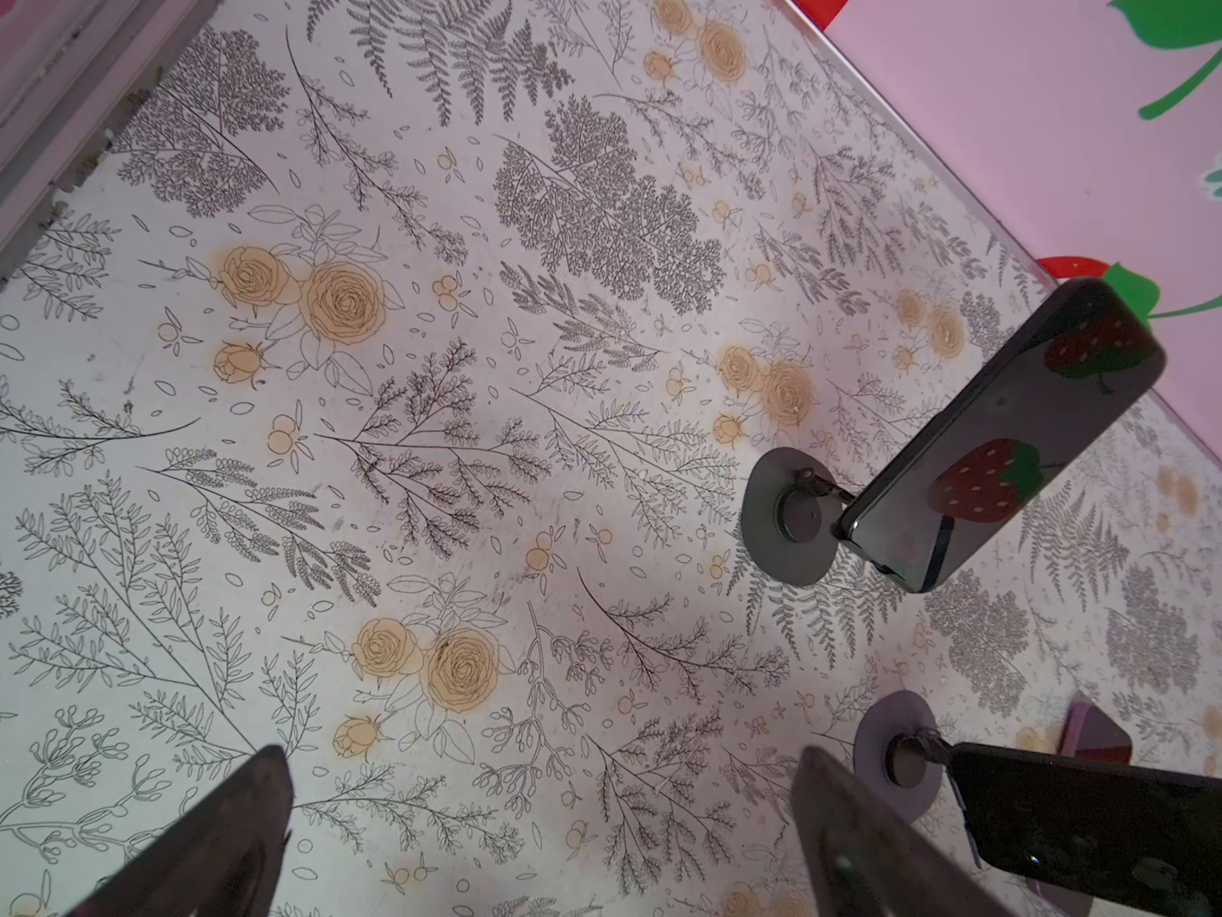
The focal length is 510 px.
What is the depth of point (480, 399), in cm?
26.9
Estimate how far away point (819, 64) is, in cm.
36.7
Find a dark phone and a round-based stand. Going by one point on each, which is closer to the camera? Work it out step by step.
Dark phone: pixel (1149, 816), depth ~ 23.9 cm
Round-based stand: pixel (787, 520), depth ~ 32.4 cm
Compare the depths: 23.9 < 32.4
Answer: dark phone
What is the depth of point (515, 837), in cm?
25.9
